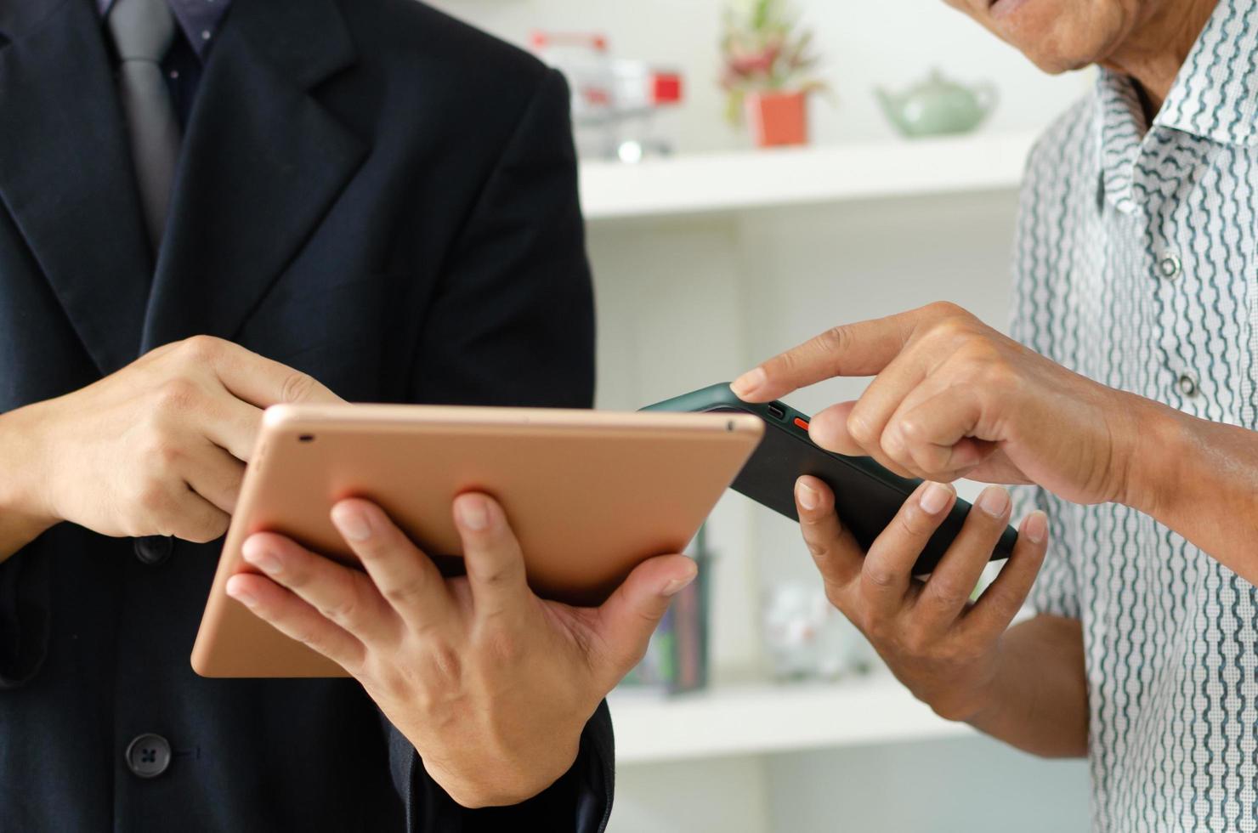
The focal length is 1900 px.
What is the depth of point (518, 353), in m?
1.101
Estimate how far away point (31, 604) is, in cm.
99.8
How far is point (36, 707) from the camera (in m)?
1.005
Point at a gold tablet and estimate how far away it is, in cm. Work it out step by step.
Pixel: (459, 450)
Edges: (228, 536), (751, 450)
Size in pixels = √((751 − 228)² + (536 − 450)²) = 530 px
Real size ≈ 22.9 cm
Distance from the camera = focal length × real size ÷ size in pixels = 1900 × 22.9 ÷ 530 = 82.1 cm
